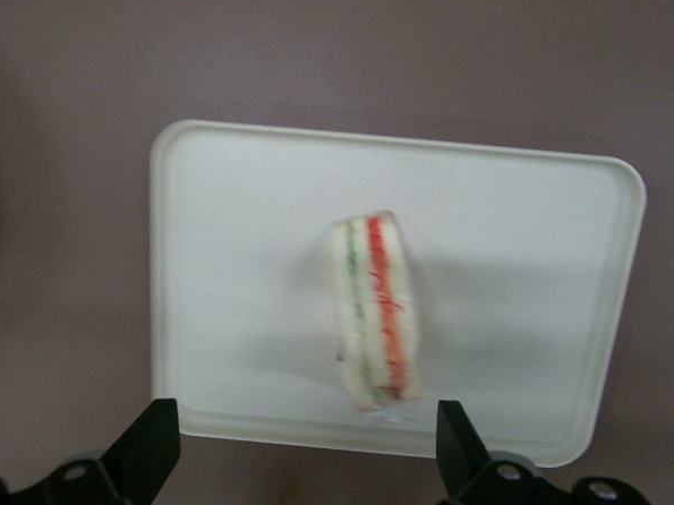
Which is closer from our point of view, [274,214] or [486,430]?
[274,214]

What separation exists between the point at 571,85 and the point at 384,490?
0.375 meters

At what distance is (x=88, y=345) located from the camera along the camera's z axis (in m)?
0.383

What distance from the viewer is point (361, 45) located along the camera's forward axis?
0.330m

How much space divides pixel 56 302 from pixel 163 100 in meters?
0.196

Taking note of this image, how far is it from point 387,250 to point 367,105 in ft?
0.367

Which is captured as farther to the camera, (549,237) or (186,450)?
(186,450)

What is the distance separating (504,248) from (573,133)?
101mm

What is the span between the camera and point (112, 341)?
1.252ft

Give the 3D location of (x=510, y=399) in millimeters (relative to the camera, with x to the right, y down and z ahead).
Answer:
(150, 127, 372)

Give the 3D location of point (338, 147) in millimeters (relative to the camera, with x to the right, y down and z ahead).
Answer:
(1, -81, 343)

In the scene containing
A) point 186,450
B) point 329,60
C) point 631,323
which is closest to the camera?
point 329,60

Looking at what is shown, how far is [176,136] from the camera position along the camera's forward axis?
0.346 m

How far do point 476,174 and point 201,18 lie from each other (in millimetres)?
239

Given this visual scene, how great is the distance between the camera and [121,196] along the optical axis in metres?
0.359

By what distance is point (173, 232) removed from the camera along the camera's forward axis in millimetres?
361

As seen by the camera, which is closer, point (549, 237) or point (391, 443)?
point (549, 237)

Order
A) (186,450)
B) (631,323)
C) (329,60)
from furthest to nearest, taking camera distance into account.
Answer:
(186,450)
(631,323)
(329,60)

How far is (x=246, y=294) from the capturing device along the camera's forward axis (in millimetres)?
367

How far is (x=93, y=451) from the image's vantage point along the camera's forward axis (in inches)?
15.82

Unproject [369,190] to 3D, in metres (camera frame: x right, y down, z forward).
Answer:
(0.026, -0.048, 0.348)

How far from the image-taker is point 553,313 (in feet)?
1.173

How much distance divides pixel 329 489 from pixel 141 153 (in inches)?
13.20
